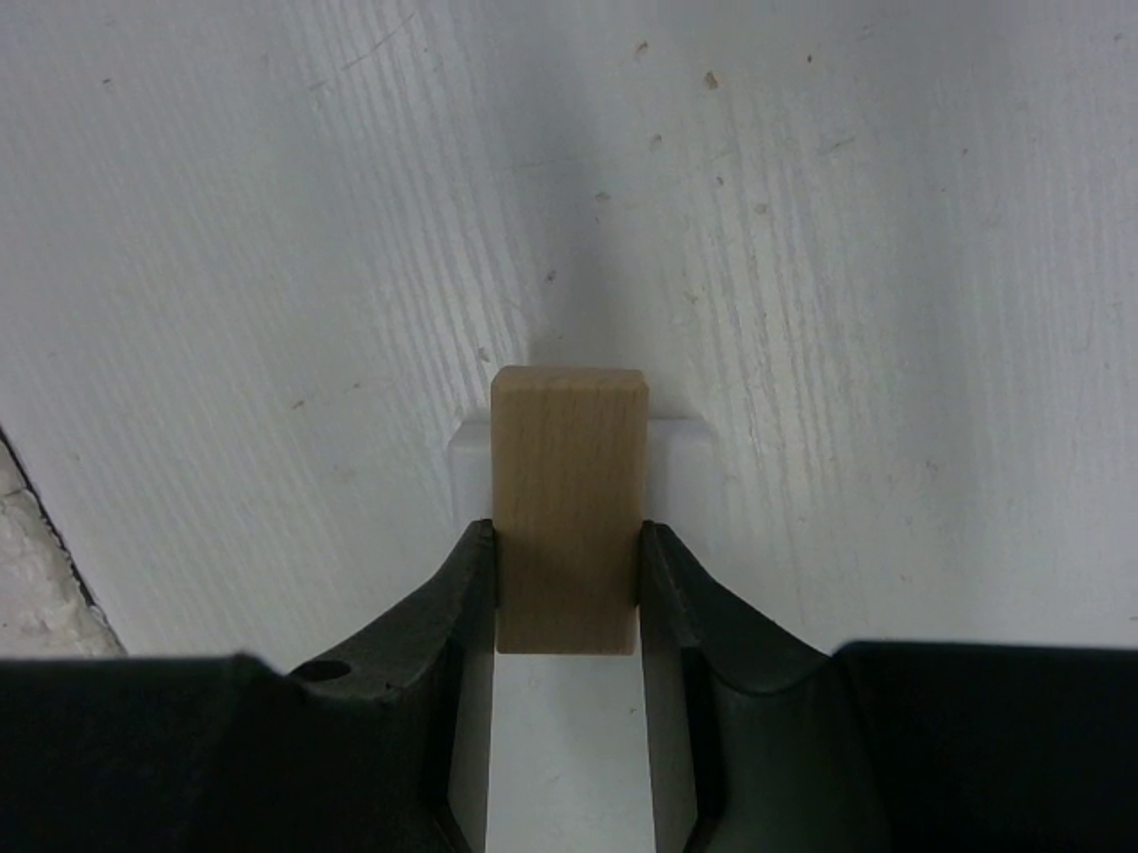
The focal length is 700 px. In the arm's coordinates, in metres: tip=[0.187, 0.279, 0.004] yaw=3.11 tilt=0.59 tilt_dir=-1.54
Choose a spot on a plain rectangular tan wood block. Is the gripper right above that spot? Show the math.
Plain rectangular tan wood block: at (566, 425)
Going straight down, the gripper lands at: (576, 521)
Error right in the picture ≈ -0.001 m
Error up in the picture ≈ 0.026 m
Picture right, in the arm's axes = (cos(yaw), sin(yaw)) = (cos(3.11), sin(3.11)) = (-1.000, 0.032)
Picture up, in the arm's axes = (-sin(yaw), cos(yaw)) = (-0.032, -1.000)
Move = error right · picture right + error up · picture up = -0.001 · (-1.000, 0.032) + 0.026 · (-0.032, -1.000) = (0.000, -0.026) m
Goal = tip + move = (0.187, 0.279) + (0.000, -0.026) = (0.187, 0.253) m
Distance to move = √(0.000² + (-0.026)²) = 0.026 m
Lined up (within 0.02 m)? 0.026 ≥ 0.02, so no
